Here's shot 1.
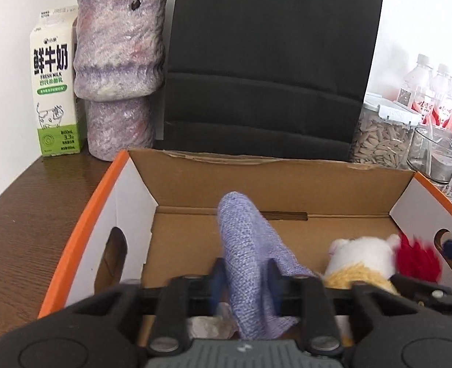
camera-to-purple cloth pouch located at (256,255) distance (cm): 13.6
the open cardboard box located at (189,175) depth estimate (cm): 26.6
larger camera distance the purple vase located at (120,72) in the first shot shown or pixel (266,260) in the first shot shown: purple vase located at (120,72) in the first shot shown
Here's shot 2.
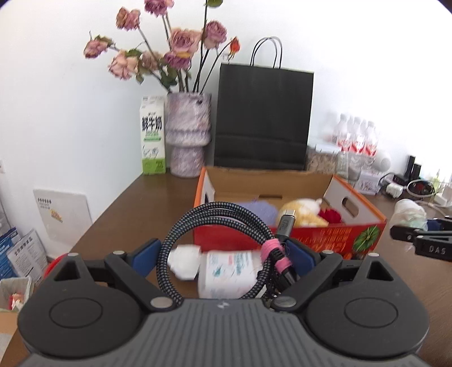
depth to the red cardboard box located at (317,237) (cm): 28.7
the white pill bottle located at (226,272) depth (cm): 23.4
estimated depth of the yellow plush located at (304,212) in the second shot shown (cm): 34.0
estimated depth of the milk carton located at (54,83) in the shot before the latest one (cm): 33.0
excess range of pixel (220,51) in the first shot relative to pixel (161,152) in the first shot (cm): 5.6
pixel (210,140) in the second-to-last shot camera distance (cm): 36.3
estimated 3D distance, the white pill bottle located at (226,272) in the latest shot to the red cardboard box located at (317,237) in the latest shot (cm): 14.7
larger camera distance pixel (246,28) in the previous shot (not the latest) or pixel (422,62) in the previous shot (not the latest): pixel (422,62) in the previous shot (not the latest)
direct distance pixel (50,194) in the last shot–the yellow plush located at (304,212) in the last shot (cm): 110.9
